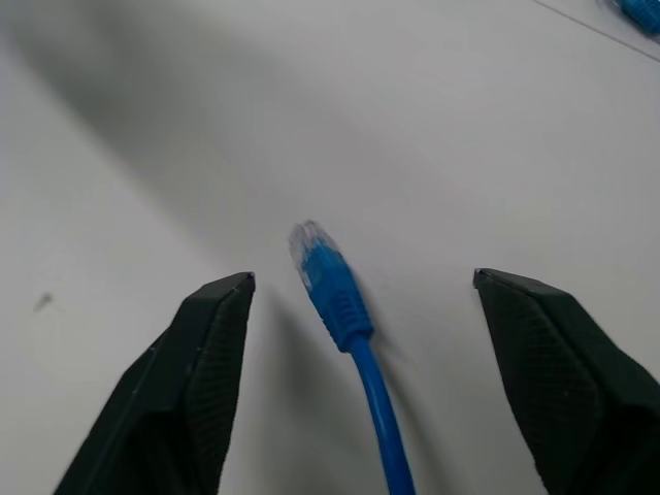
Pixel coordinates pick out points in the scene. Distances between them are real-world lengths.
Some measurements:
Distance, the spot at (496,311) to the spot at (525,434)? ~1.0 inches
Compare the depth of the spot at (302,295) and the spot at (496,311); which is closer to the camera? the spot at (496,311)
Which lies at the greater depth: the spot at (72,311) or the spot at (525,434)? the spot at (72,311)
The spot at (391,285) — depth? ~4.8 inches
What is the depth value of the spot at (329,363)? ~4.3 inches
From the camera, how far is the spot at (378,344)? ~4.4 inches
